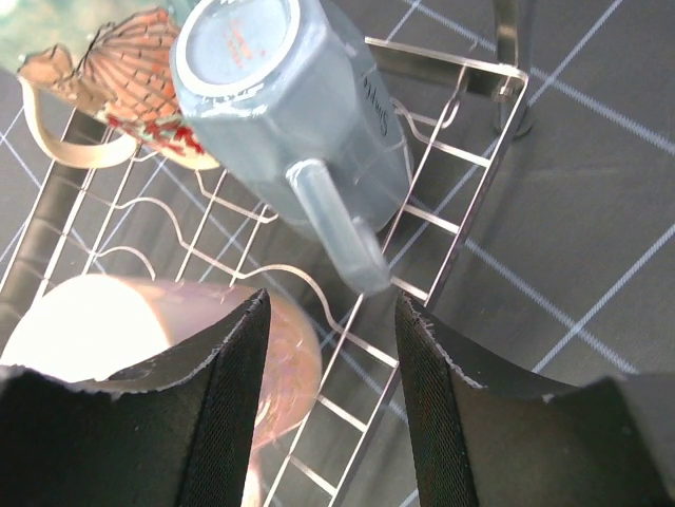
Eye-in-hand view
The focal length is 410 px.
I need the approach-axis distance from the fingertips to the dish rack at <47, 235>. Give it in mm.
134 mm
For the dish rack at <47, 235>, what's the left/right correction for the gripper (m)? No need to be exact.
Left: 0.23 m
